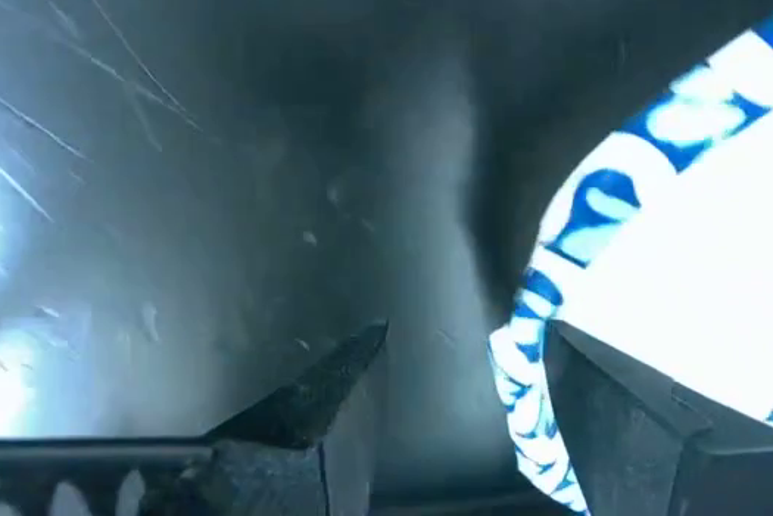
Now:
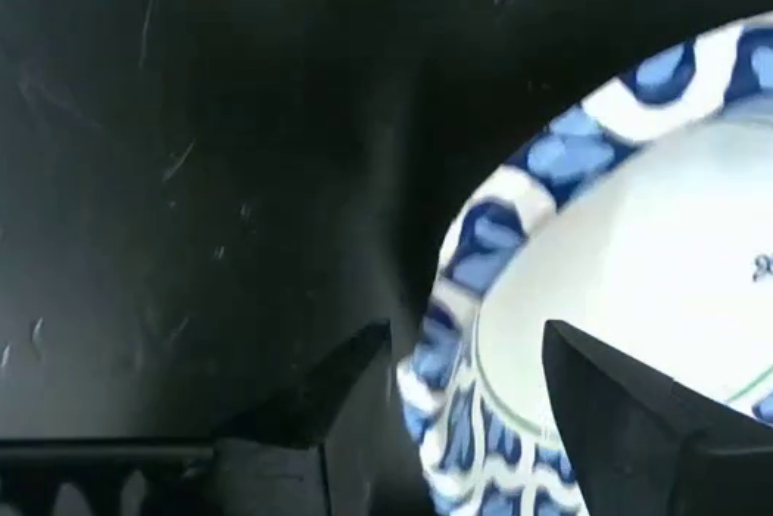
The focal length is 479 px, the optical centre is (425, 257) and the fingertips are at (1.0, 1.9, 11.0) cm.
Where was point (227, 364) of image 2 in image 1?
[315, 344]
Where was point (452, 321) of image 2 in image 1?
[551, 293]
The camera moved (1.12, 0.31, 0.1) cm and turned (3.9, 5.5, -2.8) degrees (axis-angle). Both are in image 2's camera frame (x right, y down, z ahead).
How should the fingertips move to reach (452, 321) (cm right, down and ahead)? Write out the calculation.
Match in image 1: (551, 293)
Lens distortion: small
Corrected for the turn = (551, 293) rotated by (-3.9, -5.5, 2.8) degrees = (501, 330)
Shift in x = 501 - 452 = 49 px
Pixels from centre = 501 - 425 = 76 px
Depth = (focal length * move right - pixels from centre * move ahead) / shift = (479 * 1.12 - 76 * 0.1) / 49 = (536.48 - 7.6) / 49 = 528.88 / 49 = 10.8 cm
Right of the camera = (x - centre x) * depth / focal length = (452 - 425) * 10.8 / 479 = 0.6 cm
Down from the camera = (y - centre y) * depth / focal length = (321 - 257) * 10.8 / 479 = 1.4 cm
Offset = (right, down, depth) - fingertips = (0.6, 1.4, 10.8) - (1.0, 1.9, 11.0) = (-0.4, -0.5, -0.2) cm
If I closed now, would that point be between the fingertips? yes
